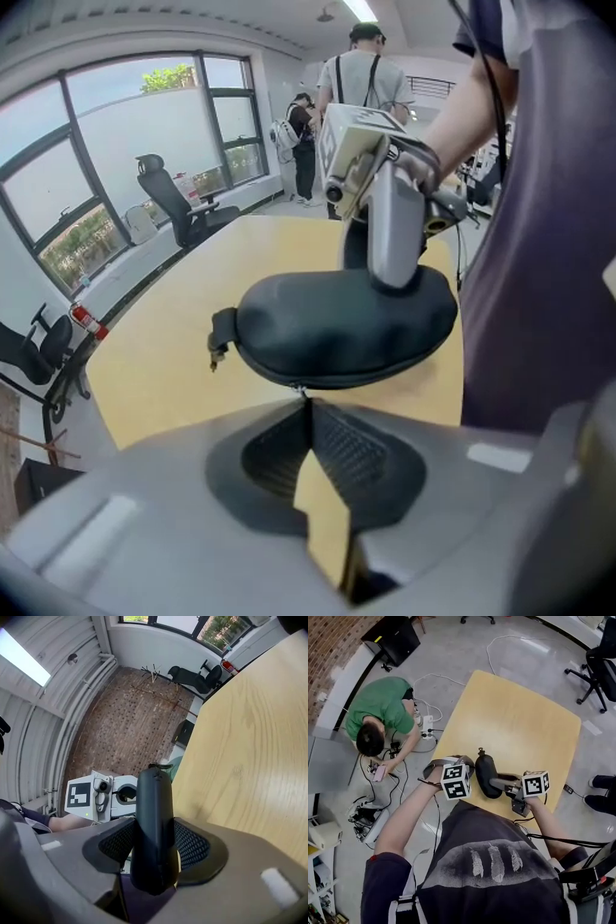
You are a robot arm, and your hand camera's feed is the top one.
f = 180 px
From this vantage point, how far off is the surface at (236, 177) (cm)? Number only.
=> 236.3
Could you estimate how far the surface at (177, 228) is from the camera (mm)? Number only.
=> 1160
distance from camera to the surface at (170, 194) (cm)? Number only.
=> 106.4
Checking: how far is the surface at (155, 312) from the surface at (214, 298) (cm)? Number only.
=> 14.0
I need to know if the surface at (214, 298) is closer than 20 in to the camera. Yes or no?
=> Yes
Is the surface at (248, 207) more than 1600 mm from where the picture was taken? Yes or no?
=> Yes
